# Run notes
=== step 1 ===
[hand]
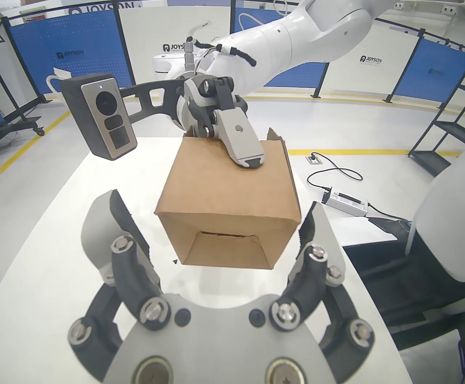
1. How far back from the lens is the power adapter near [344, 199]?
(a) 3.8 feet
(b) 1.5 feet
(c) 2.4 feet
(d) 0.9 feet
a
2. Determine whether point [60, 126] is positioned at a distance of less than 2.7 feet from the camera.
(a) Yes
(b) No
b
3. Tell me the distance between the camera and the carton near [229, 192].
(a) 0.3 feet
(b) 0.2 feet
a
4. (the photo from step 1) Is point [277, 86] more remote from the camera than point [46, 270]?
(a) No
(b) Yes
b
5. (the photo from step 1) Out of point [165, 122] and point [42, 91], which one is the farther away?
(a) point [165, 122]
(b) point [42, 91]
b
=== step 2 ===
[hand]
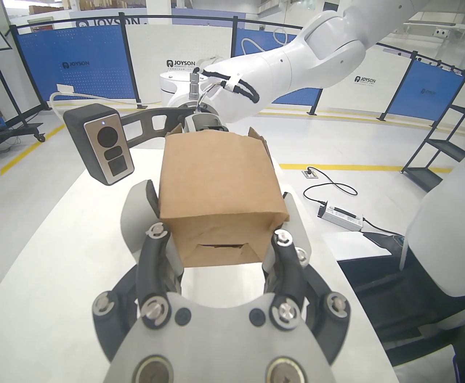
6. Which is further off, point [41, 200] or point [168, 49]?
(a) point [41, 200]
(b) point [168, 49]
b
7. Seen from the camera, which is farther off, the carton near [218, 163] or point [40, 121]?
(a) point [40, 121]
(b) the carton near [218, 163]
a
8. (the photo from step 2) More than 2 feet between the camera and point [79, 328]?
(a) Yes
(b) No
b
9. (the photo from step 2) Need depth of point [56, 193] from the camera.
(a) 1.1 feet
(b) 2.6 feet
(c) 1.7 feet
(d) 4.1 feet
d
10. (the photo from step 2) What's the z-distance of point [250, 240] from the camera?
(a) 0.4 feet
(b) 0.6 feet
a
